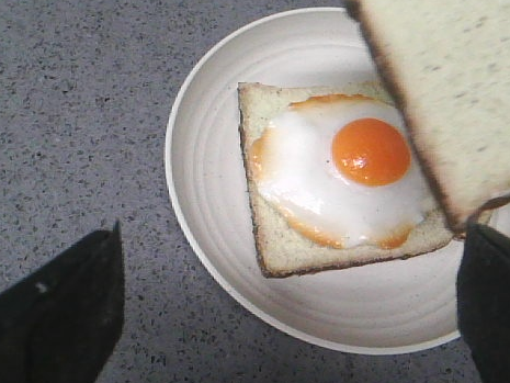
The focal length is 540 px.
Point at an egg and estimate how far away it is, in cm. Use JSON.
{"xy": [333, 166], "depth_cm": 27.8}
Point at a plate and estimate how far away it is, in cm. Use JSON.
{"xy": [389, 306], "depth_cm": 26.8}
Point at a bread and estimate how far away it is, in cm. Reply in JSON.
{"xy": [501, 30], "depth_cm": 17.1}
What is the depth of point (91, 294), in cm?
8.8
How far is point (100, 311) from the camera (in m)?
0.091
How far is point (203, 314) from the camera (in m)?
0.258
